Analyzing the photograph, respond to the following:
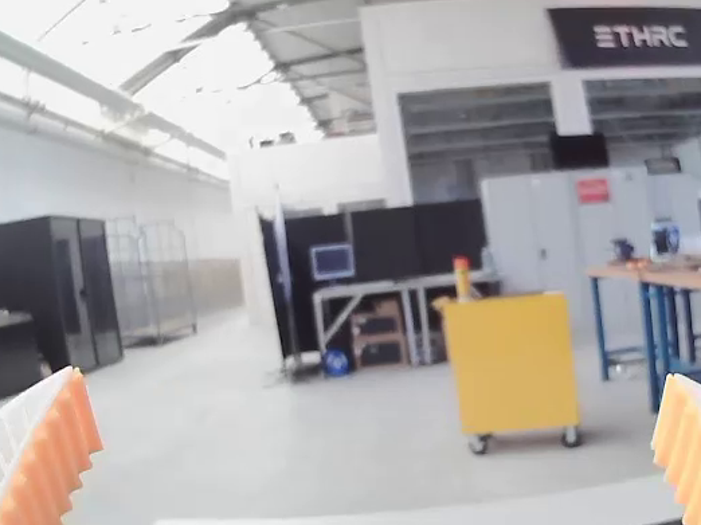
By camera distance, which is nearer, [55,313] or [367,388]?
[367,388]

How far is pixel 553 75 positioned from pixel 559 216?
1.530 meters

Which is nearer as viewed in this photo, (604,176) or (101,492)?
(101,492)

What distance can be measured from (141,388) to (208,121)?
4668mm

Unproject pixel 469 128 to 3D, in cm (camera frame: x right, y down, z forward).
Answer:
(121.2, -137.9, 744.5)

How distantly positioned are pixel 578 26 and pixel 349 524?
7062 mm

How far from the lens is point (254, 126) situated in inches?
394.68

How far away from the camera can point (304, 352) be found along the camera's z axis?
715.0 cm

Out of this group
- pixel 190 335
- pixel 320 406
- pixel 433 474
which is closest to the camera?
pixel 433 474

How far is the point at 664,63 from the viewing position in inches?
271.28

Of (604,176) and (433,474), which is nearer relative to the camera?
(433,474)

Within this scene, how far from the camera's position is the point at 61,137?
848.7cm

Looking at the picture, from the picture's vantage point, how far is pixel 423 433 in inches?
177.79

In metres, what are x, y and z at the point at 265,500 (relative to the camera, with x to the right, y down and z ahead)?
(-0.431, 1.178, 3.506)

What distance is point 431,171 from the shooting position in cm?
757.0

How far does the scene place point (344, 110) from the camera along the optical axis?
32.156 feet

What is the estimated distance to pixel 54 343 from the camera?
7031 mm

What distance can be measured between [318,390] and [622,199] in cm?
337.1

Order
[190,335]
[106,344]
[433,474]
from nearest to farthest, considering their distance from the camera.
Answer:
[433,474]
[106,344]
[190,335]

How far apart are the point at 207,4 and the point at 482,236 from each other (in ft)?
12.629

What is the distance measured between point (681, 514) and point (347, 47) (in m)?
8.997

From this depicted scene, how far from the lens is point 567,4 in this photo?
7.129 meters

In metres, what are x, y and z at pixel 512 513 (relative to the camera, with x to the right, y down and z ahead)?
(0.247, 0.387, 1.064)
